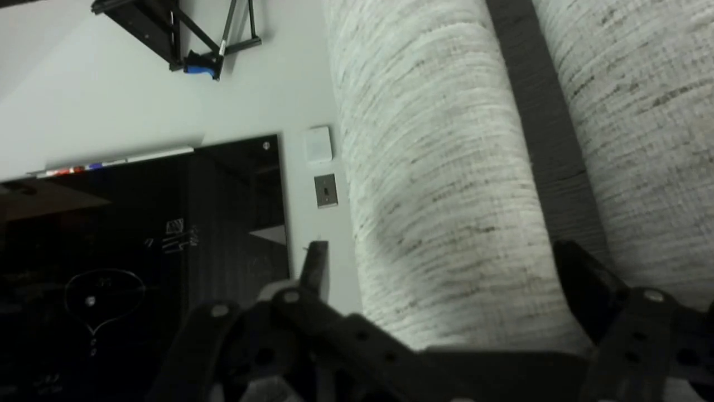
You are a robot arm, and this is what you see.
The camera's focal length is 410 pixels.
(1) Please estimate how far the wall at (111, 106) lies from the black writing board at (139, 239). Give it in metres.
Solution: 0.60 m
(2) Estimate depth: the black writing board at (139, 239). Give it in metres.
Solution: 1.49 m
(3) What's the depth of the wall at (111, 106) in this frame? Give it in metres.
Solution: 1.68 m
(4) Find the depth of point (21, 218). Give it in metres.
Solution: 1.59 m
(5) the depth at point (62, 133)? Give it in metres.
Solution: 1.68 m
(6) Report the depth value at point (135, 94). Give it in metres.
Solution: 1.68 m
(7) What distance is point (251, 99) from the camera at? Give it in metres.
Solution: 1.59 m
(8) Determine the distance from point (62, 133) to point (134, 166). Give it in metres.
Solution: 0.39 m
